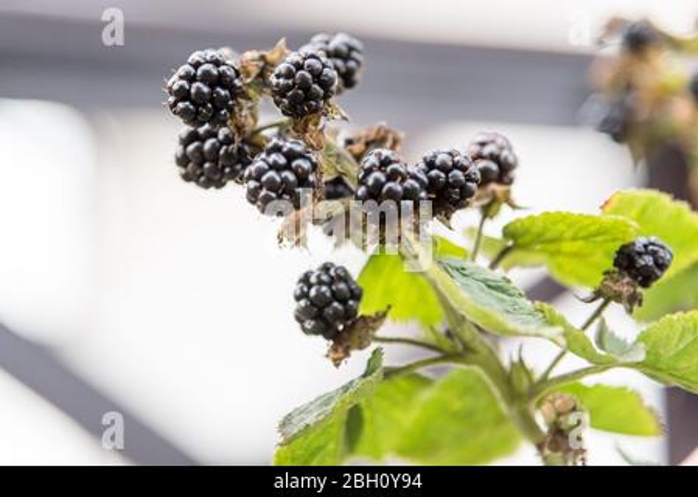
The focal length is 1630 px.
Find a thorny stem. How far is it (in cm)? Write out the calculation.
Location: (583, 328)
Opposite edges: (538, 382), (608, 300)
Size in pixels = √((608 − 538)² + (382 − 300)²) = 108 px
Actual size ≈ 2.8 cm
Depth = focal length × actual size ÷ size in pixels = 1630 × 2.8 ÷ 108 = 42.3 cm
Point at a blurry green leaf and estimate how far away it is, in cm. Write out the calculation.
Location: (568, 244)
Opposite edges: (507, 239), (635, 235)
Size in pixels = √((635 − 507)² + (239 − 235)²) = 128 px
Actual size ≈ 3.3 cm
Depth = focal length × actual size ÷ size in pixels = 1630 × 3.3 ÷ 128 = 42.0 cm
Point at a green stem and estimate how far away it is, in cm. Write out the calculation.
Location: (422, 365)
Opposite edges: (384, 375), (459, 356)
Size in pixels = √((459 − 384)² + (375 − 356)²) = 77 px
Actual size ≈ 2.0 cm
Depth = focal length × actual size ÷ size in pixels = 1630 × 2.0 ÷ 77 = 42.3 cm
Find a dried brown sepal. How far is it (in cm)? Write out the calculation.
Location: (355, 337)
Opposite edges: (330, 359), (387, 309)
Size in pixels = √((387 − 330)² + (359 − 309)²) = 76 px
Actual size ≈ 1.9 cm
Depth = focal length × actual size ÷ size in pixels = 1630 × 1.9 ÷ 76 = 40.8 cm
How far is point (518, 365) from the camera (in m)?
0.42
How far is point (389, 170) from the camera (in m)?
0.37
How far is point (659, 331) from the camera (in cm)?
40.0
